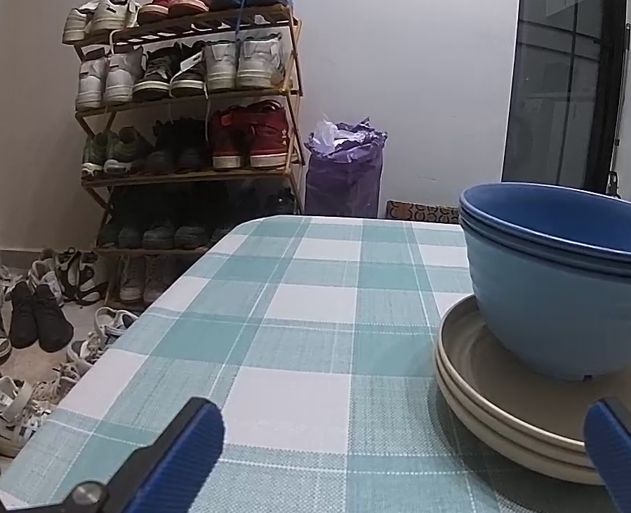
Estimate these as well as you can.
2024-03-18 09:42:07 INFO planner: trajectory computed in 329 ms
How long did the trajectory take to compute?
The trajectory took 329 ms to compute.

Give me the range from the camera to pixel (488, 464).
0.195 meters

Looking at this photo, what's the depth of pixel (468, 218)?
0.224 meters

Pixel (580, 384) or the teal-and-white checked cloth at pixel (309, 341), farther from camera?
The teal-and-white checked cloth at pixel (309, 341)

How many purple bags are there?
There is one purple bag.

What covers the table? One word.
Tablecloth

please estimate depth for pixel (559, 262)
0.175 meters

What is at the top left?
It is a rack filled with shoes.

